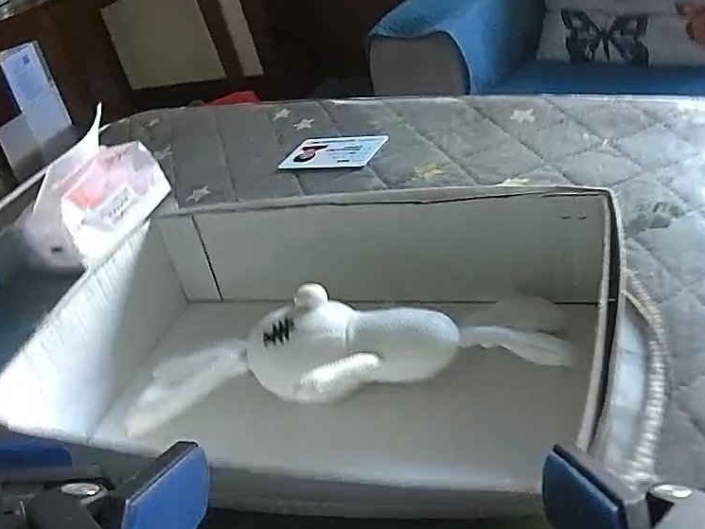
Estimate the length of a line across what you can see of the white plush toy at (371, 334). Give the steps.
True span ≈ 19.7 cm
Opposite edges: (155, 371), (552, 305)
Apparent span = sqrt((552 - 155)^2 + (371 - 305)^2) = 402 px
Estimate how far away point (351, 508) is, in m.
0.198
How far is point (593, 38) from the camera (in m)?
1.402
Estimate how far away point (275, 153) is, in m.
0.605
